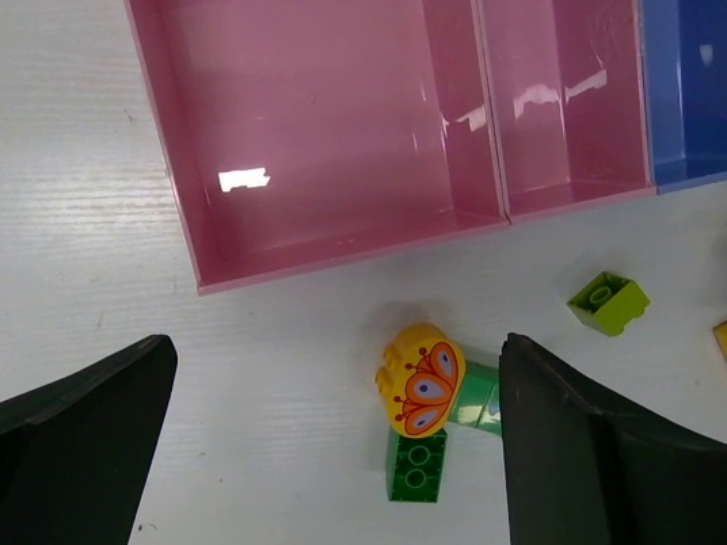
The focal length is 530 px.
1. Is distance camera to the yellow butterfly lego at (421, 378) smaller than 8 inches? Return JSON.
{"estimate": false}
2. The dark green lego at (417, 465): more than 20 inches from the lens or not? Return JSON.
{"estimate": false}
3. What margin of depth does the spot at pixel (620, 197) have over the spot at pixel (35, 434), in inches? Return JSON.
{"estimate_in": 7.1}
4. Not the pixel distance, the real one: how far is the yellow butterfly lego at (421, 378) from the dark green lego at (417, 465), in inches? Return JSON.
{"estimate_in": 2.5}
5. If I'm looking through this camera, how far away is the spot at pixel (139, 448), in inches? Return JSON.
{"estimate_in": 4.7}
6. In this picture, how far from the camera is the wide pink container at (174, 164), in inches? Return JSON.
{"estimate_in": 9.6}
